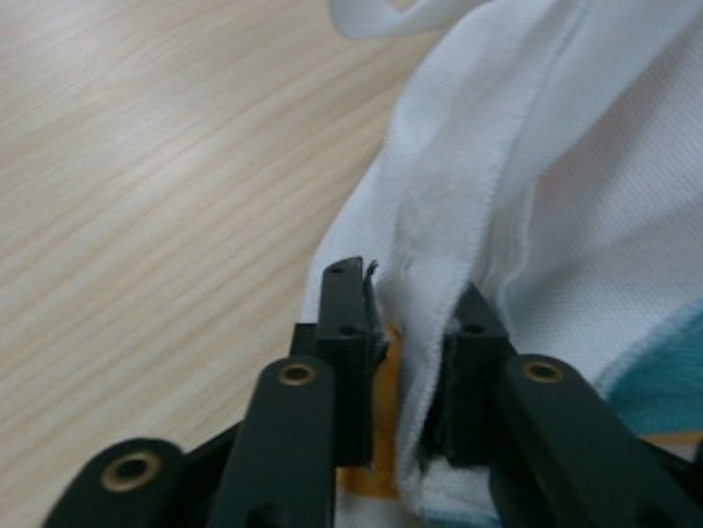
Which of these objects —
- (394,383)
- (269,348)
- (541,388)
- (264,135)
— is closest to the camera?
(541,388)

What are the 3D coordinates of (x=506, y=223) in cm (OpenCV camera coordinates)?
(3.6, -0.9, 10.9)

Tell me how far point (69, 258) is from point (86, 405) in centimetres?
5.3

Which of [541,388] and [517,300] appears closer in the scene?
[541,388]

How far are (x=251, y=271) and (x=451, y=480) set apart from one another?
3.31 inches

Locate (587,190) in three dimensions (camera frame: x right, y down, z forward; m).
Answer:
(0.048, -0.015, 0.096)

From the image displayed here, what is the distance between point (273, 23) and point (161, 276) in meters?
0.124

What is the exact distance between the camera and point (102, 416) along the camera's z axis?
12.6cm

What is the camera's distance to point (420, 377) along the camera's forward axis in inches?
3.27

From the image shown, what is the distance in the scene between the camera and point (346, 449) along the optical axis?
7.9 centimetres

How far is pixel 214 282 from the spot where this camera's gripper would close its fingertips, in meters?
0.059

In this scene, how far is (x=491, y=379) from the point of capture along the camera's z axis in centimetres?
7.8

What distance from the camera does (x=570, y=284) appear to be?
0.096m

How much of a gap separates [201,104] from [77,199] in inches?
2.23

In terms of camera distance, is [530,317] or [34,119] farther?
[34,119]

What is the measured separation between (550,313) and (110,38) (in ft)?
0.730

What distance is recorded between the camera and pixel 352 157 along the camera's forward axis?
0.159 m

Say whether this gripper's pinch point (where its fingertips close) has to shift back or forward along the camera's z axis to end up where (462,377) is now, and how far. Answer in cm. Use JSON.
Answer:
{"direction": "back", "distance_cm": 3.5}

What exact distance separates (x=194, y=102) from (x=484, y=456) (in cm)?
16.4

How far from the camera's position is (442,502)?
0.081 meters

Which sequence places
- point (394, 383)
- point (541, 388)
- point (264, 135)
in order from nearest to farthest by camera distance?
point (541, 388) → point (394, 383) → point (264, 135)

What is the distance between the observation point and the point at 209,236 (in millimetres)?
151

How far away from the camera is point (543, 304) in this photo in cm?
9.8

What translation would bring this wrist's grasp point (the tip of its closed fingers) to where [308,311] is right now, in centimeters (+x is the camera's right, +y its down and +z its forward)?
(-2.0, 0.4, 0.5)

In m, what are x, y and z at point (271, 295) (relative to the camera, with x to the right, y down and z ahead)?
(-0.023, 0.009, 0.138)

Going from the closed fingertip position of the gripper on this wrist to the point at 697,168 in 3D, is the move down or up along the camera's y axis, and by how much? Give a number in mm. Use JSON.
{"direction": "up", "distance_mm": 24}
